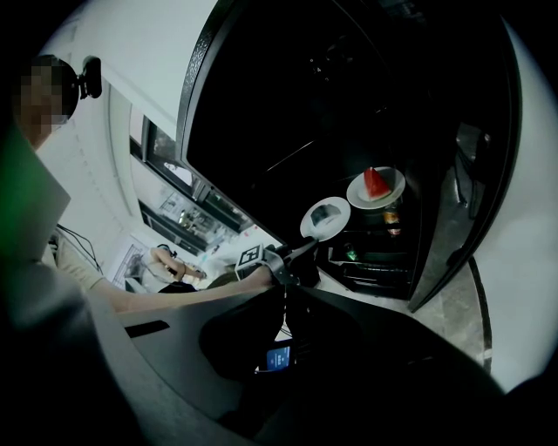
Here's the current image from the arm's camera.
Give me the depth of the white plate @ column 324, row 217. Give it in metres. 0.341 m
What's the camera's distance to the red watermelon slice @ column 376, row 185? Give it in metres. 0.249 m
The surface at column 383, row 192 — depth? Give it in metres. 0.249 m
Depth reading at the surface at column 207, row 239? Give it in metres. 2.430 m
Find the depth of the surface at column 382, row 293. Give it in metres. 0.574 m
Does the surface at column 227, row 252 lie farther from the camera than the surface at column 169, row 234? No
Tell me the distance from the camera to the surface at column 227, row 219. Give it in metres. 1.561 m
